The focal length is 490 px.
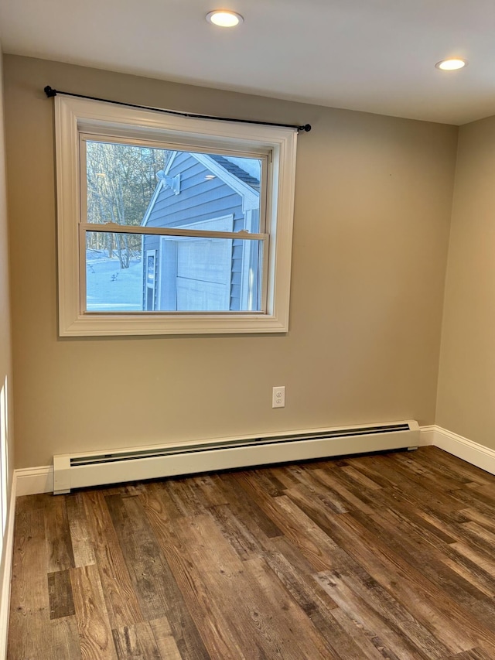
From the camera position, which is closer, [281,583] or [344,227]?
[281,583]

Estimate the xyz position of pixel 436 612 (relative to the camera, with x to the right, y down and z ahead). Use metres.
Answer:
(0.71, 1.07, 1.85)

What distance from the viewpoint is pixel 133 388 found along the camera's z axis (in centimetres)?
285

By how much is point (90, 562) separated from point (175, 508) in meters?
0.56

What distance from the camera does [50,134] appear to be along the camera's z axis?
2.50 metres

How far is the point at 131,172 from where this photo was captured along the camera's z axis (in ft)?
9.11

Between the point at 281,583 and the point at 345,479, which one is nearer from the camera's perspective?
the point at 281,583

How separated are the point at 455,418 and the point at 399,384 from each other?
0.46 metres

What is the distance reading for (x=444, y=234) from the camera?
11.4 ft

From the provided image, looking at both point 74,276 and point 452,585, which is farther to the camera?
point 74,276

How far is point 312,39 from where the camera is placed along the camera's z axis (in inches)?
83.4

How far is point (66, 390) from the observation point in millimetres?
2707

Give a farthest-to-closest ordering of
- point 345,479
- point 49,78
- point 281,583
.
point 345,479 > point 49,78 > point 281,583

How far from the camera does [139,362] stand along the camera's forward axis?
2.84m

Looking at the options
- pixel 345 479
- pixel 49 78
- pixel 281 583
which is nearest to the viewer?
pixel 281 583

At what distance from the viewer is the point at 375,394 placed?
11.3 feet

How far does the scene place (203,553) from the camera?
7.14ft

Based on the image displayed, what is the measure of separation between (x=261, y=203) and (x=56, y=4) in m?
1.52

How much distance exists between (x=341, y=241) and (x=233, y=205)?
740 mm

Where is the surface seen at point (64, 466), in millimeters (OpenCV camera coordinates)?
(-990, 737, 2646)

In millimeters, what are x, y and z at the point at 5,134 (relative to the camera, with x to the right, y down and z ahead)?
(-1184, -956, 2389)

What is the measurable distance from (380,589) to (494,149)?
267 centimetres

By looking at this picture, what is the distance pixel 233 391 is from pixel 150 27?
1974 millimetres
